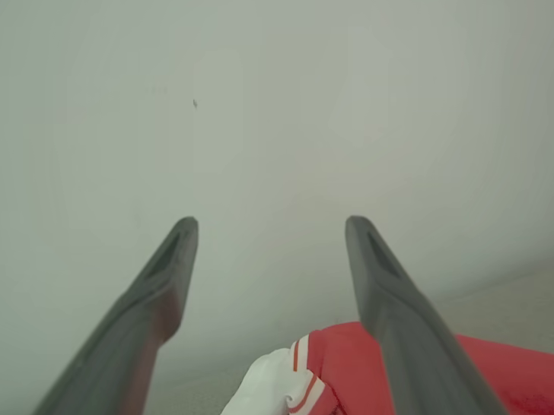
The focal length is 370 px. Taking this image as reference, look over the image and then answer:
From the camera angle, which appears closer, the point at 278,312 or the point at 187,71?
the point at 187,71

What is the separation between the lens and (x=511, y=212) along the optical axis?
1.926 ft

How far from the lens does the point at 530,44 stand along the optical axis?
0.51m

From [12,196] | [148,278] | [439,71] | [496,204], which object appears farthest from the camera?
[496,204]

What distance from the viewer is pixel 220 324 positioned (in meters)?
0.49

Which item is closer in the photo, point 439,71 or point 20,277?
point 20,277

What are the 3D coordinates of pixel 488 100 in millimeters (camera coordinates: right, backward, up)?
(295, -513, 149)

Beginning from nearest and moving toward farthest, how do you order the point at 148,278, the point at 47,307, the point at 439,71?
the point at 148,278
the point at 47,307
the point at 439,71

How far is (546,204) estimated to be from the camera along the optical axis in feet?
1.98

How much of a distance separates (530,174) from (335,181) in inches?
13.22

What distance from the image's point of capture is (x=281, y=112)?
43.4 cm

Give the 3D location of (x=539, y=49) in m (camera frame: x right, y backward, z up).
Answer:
(0.367, -0.511, 0.222)

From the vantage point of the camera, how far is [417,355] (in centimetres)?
6.9

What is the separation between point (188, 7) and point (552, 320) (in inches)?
20.76

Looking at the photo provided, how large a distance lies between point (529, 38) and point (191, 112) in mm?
466

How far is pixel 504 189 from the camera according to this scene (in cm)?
56.9

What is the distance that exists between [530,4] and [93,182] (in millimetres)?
595

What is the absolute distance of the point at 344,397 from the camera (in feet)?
0.90

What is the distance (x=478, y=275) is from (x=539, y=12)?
395 mm

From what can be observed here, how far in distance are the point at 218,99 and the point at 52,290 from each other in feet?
0.96

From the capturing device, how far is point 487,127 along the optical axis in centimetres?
52.5

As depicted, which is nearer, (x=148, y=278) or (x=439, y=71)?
(x=148, y=278)

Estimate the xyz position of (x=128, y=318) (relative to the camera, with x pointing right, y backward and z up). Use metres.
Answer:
(-0.031, -0.074, -0.023)
